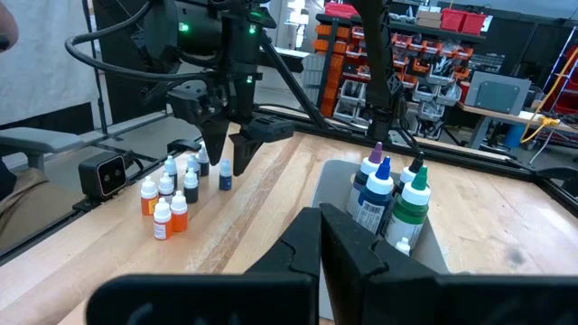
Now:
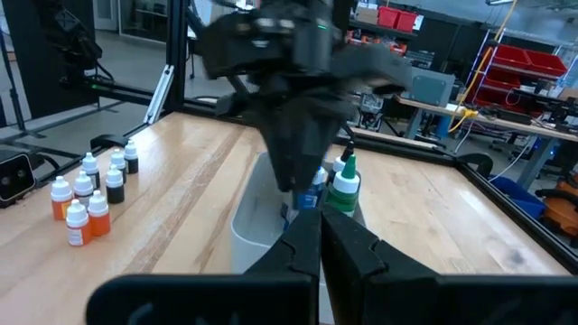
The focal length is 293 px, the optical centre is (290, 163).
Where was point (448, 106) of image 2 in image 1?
[522, 114]
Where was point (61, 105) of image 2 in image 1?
[136, 111]
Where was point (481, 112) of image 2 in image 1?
[564, 120]
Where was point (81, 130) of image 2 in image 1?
[151, 134]
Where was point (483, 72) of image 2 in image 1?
[567, 75]
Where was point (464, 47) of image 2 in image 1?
[543, 48]
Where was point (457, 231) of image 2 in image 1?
[539, 254]
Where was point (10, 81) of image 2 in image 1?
[98, 91]
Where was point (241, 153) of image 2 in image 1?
[301, 159]
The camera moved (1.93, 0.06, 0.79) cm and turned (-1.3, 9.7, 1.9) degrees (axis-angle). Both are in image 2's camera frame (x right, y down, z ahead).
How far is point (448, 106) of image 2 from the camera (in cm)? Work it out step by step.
Same point in image 1: (522, 114)
Lens distortion: small
With the camera's turn undone = (522, 114) rotated by (1.3, -9.7, -1.9) degrees = (449, 107)
Disparity in x = 449 − 448 = 1 px, too small to triangulate
Depth ≈ 215.4 cm
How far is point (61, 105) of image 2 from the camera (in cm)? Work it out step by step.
Same point in image 1: (136, 111)
Lens distortion: small
With the camera's turn undone = (136, 111) rotated by (1.3, -9.7, -1.9) degrees = (63, 104)
Disparity in x = 63 − 61 = 2 px, too small to triangulate
Depth ≈ 247.8 cm
